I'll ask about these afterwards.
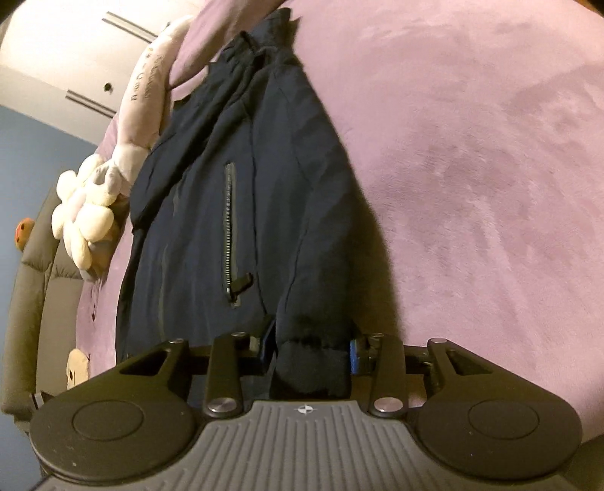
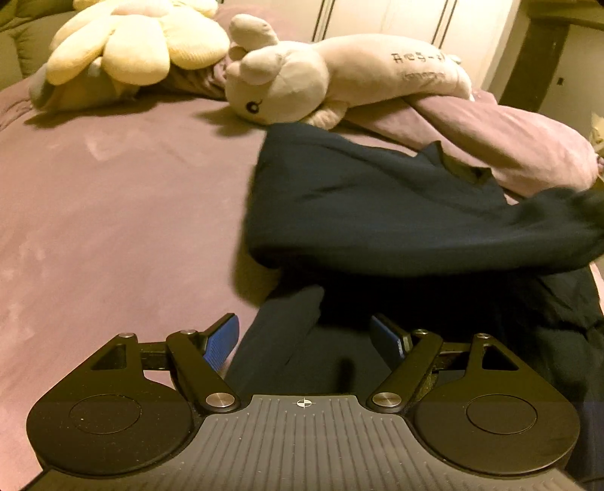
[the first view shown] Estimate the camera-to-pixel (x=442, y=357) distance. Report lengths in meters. ~0.075 meters.
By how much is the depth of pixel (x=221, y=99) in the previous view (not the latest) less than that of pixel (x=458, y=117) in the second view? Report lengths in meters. 0.129 meters.
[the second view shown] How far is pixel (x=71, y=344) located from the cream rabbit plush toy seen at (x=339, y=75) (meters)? ~0.524 meters.
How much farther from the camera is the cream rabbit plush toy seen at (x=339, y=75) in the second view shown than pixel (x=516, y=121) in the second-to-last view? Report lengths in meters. 0.323 meters.
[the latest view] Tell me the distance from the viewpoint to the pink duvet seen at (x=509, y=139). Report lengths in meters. ~0.465 meters.
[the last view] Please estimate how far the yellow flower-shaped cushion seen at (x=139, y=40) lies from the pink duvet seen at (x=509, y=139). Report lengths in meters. ~0.783 meters.
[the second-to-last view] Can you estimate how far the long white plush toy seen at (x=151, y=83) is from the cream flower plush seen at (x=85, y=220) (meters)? ~0.564 meters.
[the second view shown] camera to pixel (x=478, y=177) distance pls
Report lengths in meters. ~0.454 meters.
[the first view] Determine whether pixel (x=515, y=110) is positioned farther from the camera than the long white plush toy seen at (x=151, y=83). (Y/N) N.
